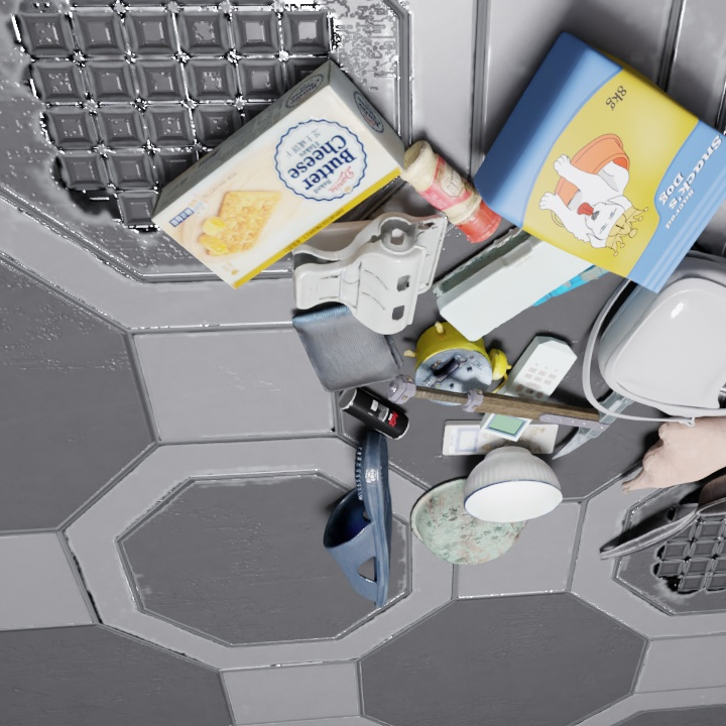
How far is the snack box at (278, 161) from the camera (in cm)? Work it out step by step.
Edges: (190, 253), (377, 108)
True size ≈ 21.1 cm
Size in pixels = √((377 - 190)² + (253 - 108)²) = 237 px
Focal length ≈ 930 px
Distance from the camera = focal length · true size / size in pixels = 930 · 21.1 / 237 = 82.8 cm
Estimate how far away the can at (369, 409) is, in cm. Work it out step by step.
Edges: (341, 392), (407, 430)
True size ≈ 8.7 cm
Size in pixels = √((407 - 341)² + (430 - 392)²) = 76 px
Distance from the camera = focal length · true size / size in pixels = 930 · 8.7 / 76 = 106.5 cm
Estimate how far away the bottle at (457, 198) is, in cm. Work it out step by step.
Edges: (405, 151), (492, 234)
True size ≈ 11.2 cm
Size in pixels = √((492 - 405)² + (234 - 151)²) = 120 px
Distance from the camera = focal length · true size / size in pixels = 930 · 11.2 / 120 = 86.8 cm
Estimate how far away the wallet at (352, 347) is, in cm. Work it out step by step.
Edges: (327, 305), (365, 385)
True size ≈ 9.5 cm
Size in pixels = √((365 - 327)² + (385 - 305)²) = 89 px
Distance from the camera = focal length · true size / size in pixels = 930 · 9.5 / 89 = 99.3 cm
